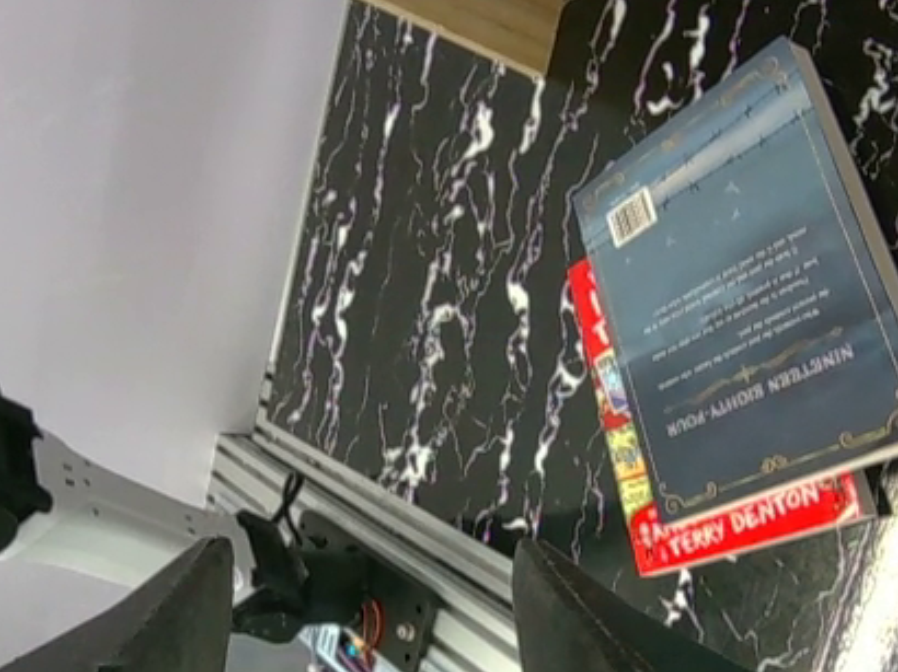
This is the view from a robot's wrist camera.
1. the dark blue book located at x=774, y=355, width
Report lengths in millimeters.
144mm
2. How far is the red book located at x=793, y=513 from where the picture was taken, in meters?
0.41m
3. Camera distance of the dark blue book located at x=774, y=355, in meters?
0.41m
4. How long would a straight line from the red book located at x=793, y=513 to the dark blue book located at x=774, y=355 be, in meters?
0.08m
